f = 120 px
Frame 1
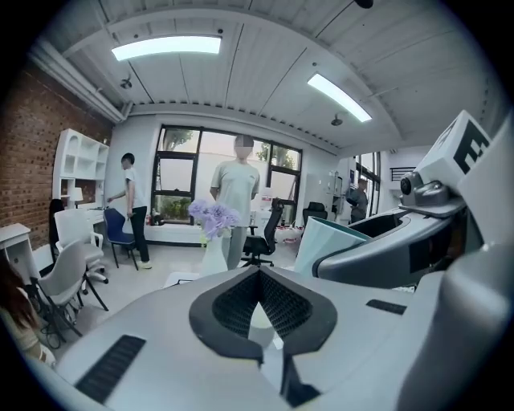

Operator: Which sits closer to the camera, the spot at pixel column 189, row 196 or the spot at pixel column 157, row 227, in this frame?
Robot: spot at pixel column 157, row 227
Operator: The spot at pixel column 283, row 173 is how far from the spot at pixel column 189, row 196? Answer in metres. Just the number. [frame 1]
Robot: 2.32
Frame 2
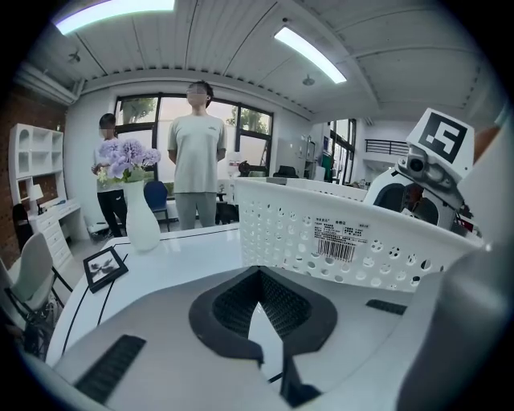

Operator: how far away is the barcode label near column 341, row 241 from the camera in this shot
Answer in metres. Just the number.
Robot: 0.09
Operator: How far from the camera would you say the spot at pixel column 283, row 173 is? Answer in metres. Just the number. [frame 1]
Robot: 3.04
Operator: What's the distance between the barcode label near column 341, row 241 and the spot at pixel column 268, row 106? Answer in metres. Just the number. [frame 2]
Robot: 3.30
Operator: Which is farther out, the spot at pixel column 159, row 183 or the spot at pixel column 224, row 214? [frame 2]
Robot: spot at pixel column 159, row 183
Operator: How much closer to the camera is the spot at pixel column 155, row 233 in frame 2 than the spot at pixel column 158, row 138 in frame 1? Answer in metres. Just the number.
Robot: 1.69
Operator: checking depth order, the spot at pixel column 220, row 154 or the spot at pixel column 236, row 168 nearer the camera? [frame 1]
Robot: spot at pixel column 236, row 168
